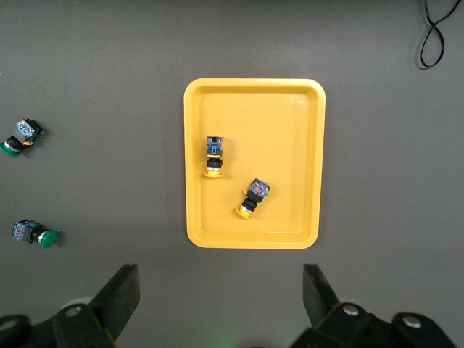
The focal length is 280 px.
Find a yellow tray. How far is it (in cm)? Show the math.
Pixel: (268, 119)
Edges: (252, 247), (255, 79)
Apparent size = √((255 - 252)² + (247 - 79)²) = 168 px
Real size ≈ 33.2 cm
Distance from the camera = focal length × real size / apparent size = 280 × 33.2 / 168 = 55.3 cm
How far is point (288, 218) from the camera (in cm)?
58.6
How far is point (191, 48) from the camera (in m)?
0.542
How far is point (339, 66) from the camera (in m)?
0.534
